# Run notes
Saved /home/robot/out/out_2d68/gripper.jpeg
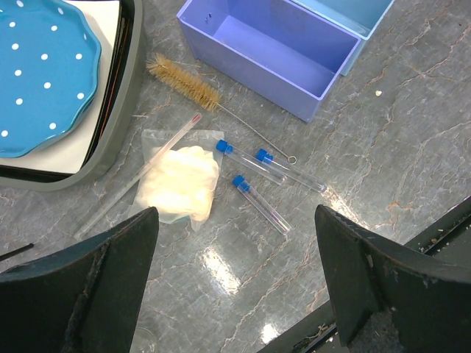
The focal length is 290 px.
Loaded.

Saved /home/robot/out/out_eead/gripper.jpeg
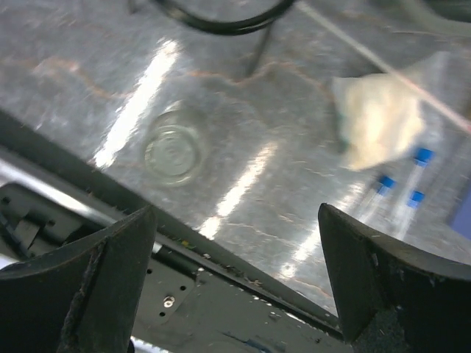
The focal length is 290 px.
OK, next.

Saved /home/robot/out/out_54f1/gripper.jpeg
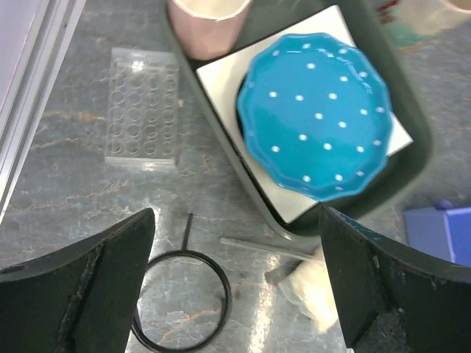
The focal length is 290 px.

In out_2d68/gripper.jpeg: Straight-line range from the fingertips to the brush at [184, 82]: 23 cm.
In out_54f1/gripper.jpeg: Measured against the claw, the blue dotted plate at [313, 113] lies right.
